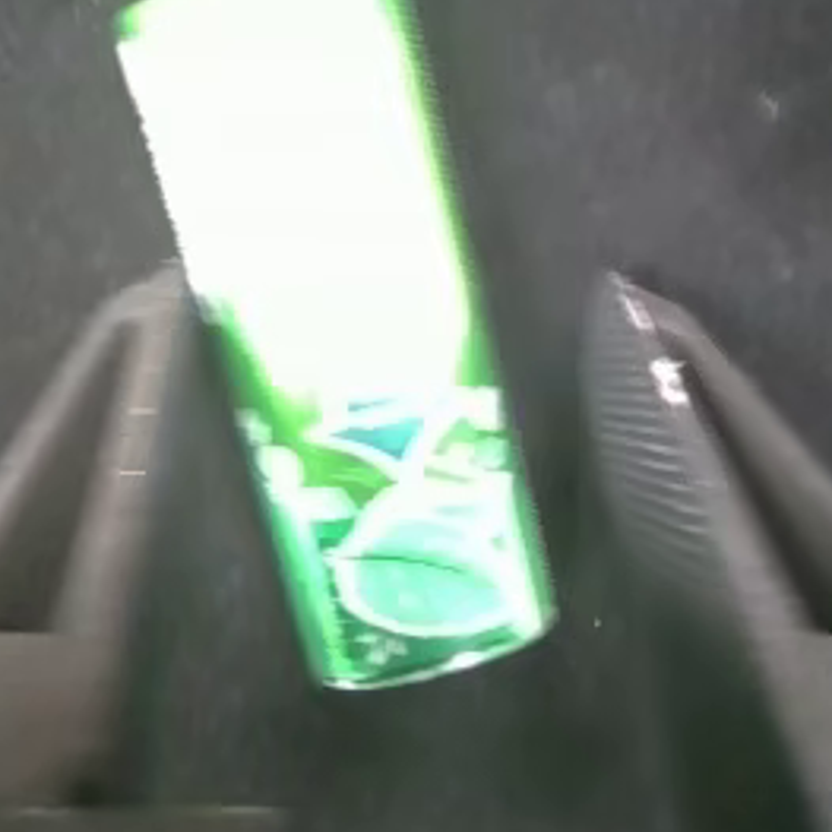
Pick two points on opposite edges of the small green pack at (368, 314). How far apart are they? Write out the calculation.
Actual span ~ 2.8 cm
Edges: (222, 356), (475, 284)
Span in pixels = sqrt((475 - 222)**2 + (356 - 284)**2) = 263 px
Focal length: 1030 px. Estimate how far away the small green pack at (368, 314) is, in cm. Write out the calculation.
Distance = focal length * actual span / span in pixels = 1030 * 2.8 / 263 = 11.0 cm
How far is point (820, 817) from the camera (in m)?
0.068
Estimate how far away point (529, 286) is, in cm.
12.4
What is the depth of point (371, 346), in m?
0.108
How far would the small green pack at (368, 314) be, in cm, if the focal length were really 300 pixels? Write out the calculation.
Distance = focal length * actual span / span in pixels = 300 * 2.8 / 263 = 3.2 cm
